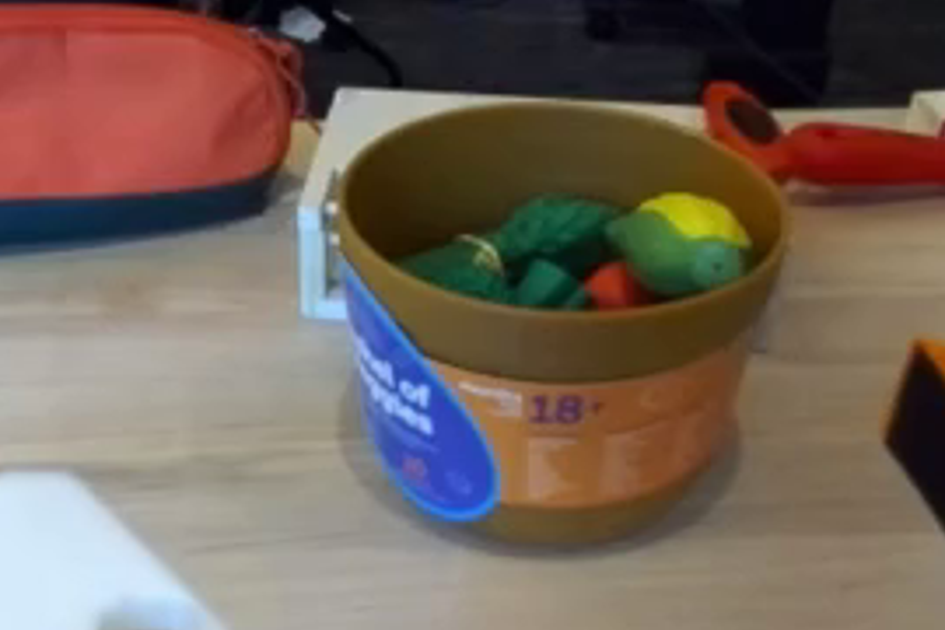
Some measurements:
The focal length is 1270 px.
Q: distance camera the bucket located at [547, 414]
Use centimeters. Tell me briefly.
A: Looking through the camera, the bucket located at [547, 414] is about 36.8 centimeters away.
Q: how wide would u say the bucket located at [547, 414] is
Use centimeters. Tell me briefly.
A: The real width of the bucket located at [547, 414] is roughly 11.8 centimeters.
